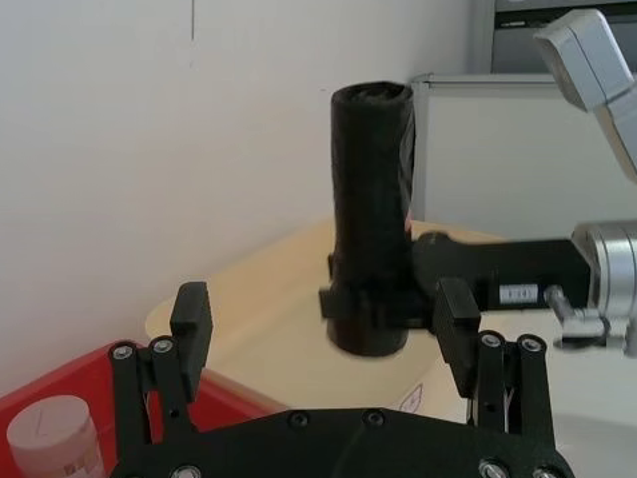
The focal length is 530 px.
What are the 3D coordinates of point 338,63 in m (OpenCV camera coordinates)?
(0.024, -0.215, 0.650)

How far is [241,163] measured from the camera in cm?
57.3

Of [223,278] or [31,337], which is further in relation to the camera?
[223,278]

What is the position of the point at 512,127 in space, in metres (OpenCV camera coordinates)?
(0.260, -0.150, 0.714)

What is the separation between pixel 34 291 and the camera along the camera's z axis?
16.65 inches

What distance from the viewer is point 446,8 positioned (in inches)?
31.41

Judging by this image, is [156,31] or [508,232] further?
[508,232]

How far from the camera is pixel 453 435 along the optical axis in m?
0.11

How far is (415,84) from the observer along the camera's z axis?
2.513ft

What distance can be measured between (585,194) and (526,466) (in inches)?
26.71

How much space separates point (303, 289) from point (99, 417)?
1.023ft

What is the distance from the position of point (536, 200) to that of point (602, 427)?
36.0cm

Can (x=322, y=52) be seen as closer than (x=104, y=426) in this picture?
No

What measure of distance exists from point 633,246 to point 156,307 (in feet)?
1.26

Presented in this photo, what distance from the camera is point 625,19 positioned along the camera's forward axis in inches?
26.72

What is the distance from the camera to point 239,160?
571 mm

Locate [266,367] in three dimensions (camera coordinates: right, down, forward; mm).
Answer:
(-59, 145, 588)

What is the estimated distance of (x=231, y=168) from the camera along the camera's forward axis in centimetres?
56.3

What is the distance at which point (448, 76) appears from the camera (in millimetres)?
728

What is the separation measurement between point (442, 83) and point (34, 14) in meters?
0.53

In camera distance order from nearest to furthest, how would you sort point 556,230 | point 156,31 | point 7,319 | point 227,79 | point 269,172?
point 7,319
point 156,31
point 227,79
point 269,172
point 556,230

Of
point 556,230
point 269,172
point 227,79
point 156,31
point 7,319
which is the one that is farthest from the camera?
point 556,230

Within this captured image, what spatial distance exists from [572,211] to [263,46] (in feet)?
1.52
